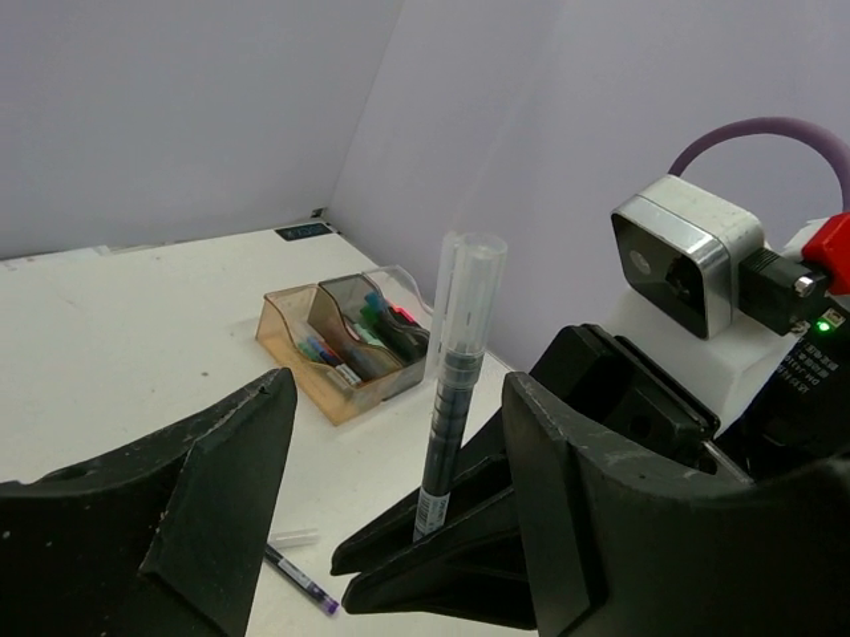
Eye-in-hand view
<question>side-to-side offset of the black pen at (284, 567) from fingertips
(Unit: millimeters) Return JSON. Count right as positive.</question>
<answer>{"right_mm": -100}</answer>
